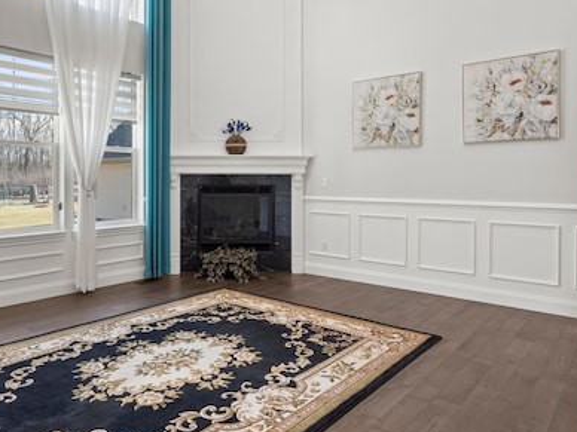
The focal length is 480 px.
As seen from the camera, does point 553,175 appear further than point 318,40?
No

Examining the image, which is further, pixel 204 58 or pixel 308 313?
pixel 204 58

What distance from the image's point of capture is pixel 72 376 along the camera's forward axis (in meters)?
2.77

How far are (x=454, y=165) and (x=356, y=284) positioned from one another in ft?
5.21

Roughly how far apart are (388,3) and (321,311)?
3266mm

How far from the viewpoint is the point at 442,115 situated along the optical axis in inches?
192

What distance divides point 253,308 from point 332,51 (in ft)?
10.1

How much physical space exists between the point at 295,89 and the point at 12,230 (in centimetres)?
344

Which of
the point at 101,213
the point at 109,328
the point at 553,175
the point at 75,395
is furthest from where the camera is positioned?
the point at 101,213

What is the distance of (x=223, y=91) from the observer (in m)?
5.71

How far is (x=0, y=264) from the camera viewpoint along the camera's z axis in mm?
4202

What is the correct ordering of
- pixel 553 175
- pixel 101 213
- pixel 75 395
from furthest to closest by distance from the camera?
pixel 101 213
pixel 553 175
pixel 75 395

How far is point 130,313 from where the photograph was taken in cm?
403

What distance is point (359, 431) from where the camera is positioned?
2.36 m

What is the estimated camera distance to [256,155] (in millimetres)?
5687

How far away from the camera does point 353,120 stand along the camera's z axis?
5421 mm

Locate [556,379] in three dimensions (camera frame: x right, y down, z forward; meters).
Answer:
(1.52, 0.93, 3.02)

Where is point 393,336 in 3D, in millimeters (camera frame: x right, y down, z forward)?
(740, 860, 3659)

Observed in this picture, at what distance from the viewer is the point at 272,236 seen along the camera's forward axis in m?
5.83

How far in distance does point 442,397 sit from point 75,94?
4054 millimetres

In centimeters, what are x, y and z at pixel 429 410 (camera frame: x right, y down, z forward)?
(69, 97, 258)

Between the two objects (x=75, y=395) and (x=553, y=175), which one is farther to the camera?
(x=553, y=175)

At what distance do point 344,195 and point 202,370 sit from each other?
10.2ft
